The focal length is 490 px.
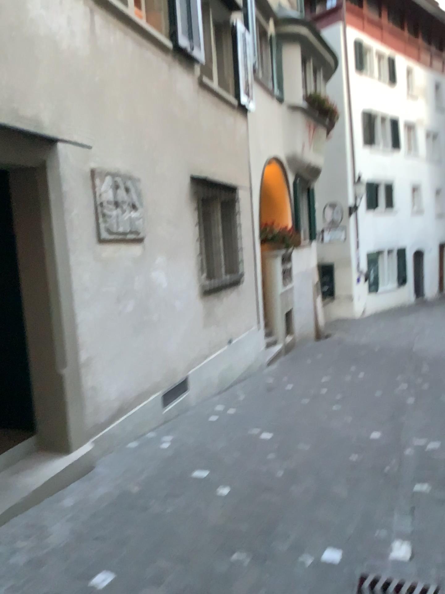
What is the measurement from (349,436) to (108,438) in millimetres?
2309

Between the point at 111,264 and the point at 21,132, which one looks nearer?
the point at 21,132

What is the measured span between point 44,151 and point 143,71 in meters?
1.96

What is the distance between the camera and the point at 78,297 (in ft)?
12.8

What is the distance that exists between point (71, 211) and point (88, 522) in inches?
87.4

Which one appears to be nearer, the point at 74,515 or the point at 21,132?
the point at 74,515

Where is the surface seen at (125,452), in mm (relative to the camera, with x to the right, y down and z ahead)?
(-843, 1415, 4289)

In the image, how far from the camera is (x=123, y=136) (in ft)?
14.9

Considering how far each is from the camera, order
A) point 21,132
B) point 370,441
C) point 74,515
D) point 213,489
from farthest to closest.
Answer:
point 370,441, point 213,489, point 21,132, point 74,515

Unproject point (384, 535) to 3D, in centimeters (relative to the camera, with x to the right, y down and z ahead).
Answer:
(97, 145, 291)

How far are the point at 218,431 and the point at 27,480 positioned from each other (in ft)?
6.73

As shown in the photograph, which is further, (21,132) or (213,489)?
(213,489)

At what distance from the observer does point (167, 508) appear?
3199 millimetres

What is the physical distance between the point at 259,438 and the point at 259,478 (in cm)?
98

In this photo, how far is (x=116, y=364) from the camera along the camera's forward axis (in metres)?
4.43

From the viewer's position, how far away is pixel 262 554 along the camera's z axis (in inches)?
105

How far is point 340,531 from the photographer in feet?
9.68

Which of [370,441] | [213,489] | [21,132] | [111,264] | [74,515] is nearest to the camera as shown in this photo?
[74,515]

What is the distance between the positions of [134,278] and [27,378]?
137cm

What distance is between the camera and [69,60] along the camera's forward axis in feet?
12.5

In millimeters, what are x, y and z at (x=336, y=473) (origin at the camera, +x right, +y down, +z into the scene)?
(911, 1453, 3902)

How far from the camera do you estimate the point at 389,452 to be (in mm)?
4363

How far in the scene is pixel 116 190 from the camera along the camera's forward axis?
14.6 ft
